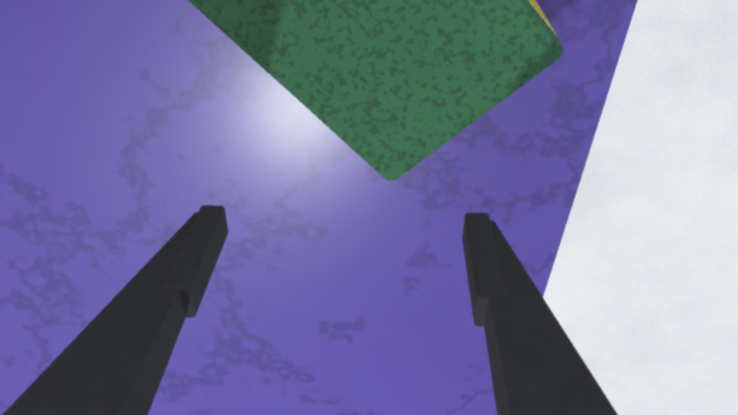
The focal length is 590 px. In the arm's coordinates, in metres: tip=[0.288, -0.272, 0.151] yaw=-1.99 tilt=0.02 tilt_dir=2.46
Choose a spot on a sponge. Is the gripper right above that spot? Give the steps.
Sponge: pixel (356, 7)
Going straight down, the gripper lands at: (359, 113)
Gap right in the picture ~ 0.002 m
Gap up in the picture ~ 0.050 m
Picture right, in the arm's axes = (cos(yaw), sin(yaw)) = (cos(-1.99), sin(-1.99)) = (-0.407, -0.913)
Picture up, in the arm's axes = (-sin(yaw), cos(yaw)) = (0.913, -0.407)
Move = gap right * picture right + gap up * picture up = 0.002 * (-0.407, -0.913) + 0.050 * (0.913, -0.407) = (0.045, -0.022) m
New position = tip + move = (0.288, -0.272) + (0.045, -0.022) = (0.333, -0.294) m
Length of the move = sqrt(0.045**2 + (-0.022)**2) = 0.050 m
Lined up (within 0.02 m)? 0.050 >= 0.02, so no
